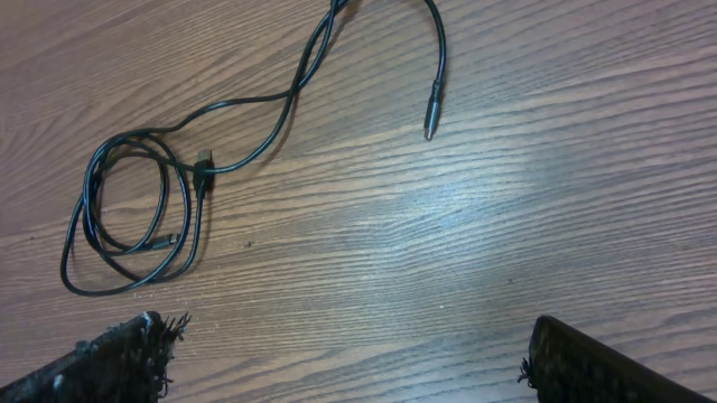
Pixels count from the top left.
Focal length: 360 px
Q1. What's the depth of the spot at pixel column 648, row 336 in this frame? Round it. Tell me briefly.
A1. Measured from the camera, the spot at pixel column 648, row 336 is 0.23 meters away.

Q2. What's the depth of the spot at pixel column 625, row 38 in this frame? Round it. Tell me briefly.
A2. Measured from the camera, the spot at pixel column 625, row 38 is 0.25 meters away.

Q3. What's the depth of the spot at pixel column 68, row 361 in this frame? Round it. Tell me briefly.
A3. Measured from the camera, the spot at pixel column 68, row 361 is 0.07 meters away.

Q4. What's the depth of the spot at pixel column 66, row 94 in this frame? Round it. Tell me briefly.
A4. Measured from the camera, the spot at pixel column 66, row 94 is 0.41 meters away.

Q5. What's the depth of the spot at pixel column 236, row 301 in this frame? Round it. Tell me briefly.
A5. Measured from the camera, the spot at pixel column 236, row 301 is 0.32 meters away.

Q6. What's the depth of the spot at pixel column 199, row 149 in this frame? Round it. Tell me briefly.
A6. Measured from the camera, the spot at pixel column 199, row 149 is 0.35 meters away.

